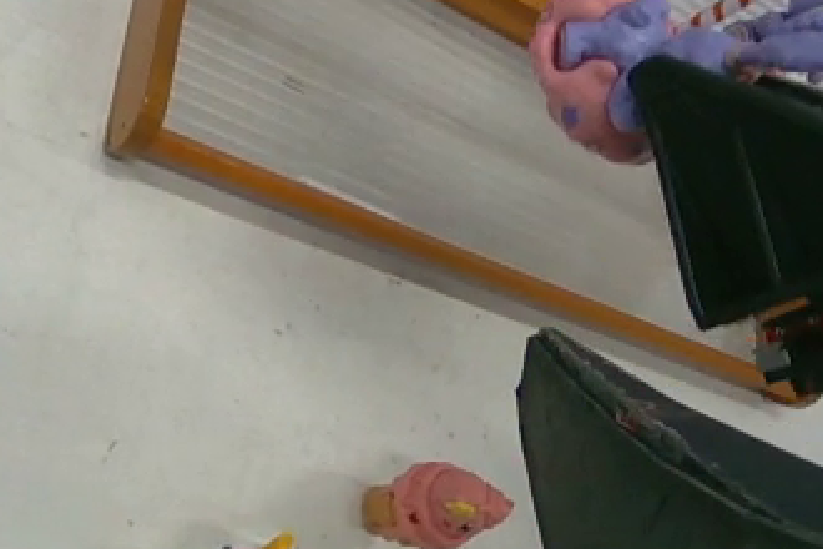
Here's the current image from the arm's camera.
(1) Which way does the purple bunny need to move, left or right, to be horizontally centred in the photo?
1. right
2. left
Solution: 2
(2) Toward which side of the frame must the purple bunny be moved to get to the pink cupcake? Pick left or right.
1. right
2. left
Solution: 2
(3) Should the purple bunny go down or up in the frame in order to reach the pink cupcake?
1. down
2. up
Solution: 1
